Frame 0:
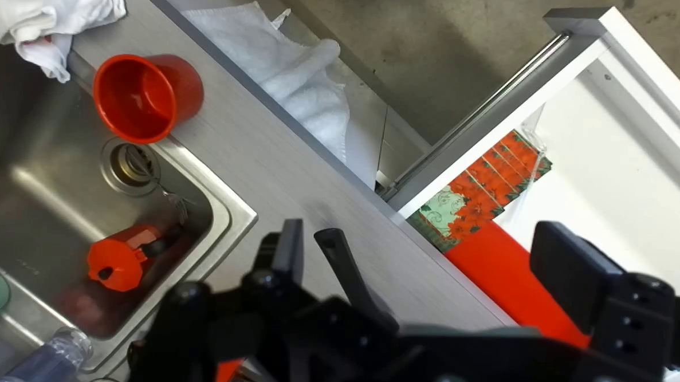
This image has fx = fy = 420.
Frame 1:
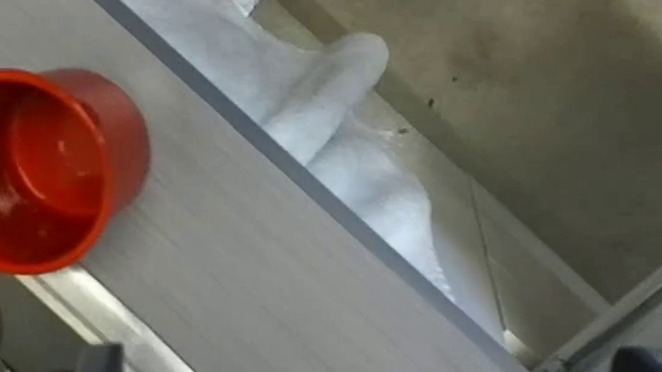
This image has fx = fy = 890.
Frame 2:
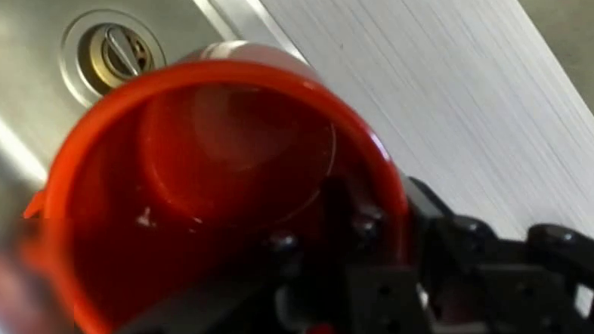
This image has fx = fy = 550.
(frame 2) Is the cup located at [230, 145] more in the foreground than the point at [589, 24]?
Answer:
Yes.
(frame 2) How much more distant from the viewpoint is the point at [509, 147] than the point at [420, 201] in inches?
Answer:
7.3 in.
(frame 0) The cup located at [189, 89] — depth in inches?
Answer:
17.7 in.
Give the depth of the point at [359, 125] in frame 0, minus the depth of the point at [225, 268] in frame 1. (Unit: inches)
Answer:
17.8 in.
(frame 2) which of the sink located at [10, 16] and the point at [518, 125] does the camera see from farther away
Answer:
The sink located at [10, 16].
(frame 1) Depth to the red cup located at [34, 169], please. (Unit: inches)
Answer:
17.7 in.
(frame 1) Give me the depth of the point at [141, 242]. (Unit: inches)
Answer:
17.7 in.
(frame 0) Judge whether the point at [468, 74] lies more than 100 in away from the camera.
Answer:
No.
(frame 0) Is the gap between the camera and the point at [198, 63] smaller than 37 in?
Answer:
Yes.
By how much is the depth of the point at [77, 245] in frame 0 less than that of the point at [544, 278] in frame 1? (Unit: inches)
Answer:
8.9 in.
